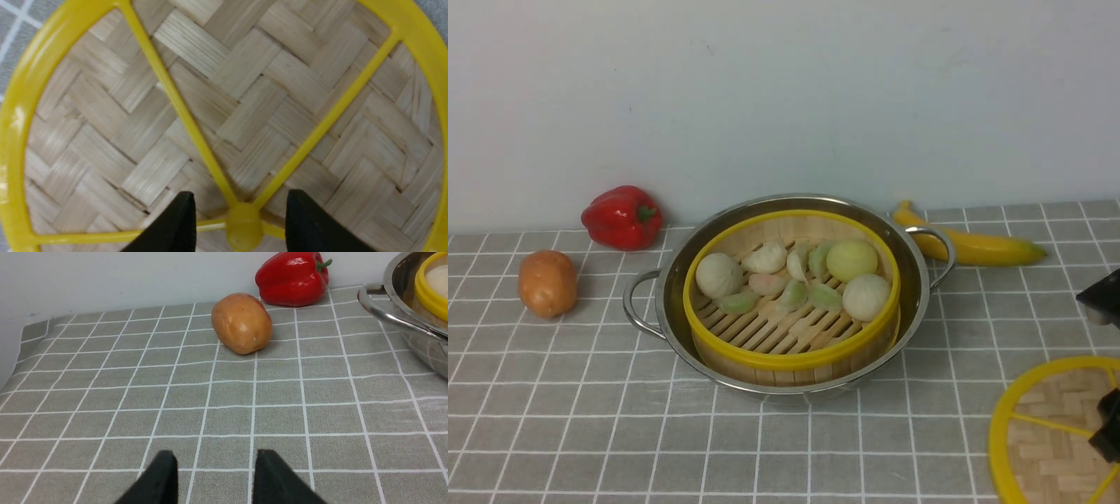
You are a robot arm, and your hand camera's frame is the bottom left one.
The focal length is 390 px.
Q1. please estimate depth for the point at (326, 345)
A1. about 17.2 inches

Q2. Compared with the potato located at (241, 323), is the pot located at (425, 339) closer to the camera? Answer yes or no.
A2. yes

Q3. Please tell me the depth of the point at (252, 431) as seen from the camera.
A3. about 13.7 inches

Q4. need distance the potato located at (241, 323) to the point at (334, 500)
A4. about 8.0 inches

Q5. What is the distance between the camera and the point at (170, 345)?
A5. about 19.0 inches

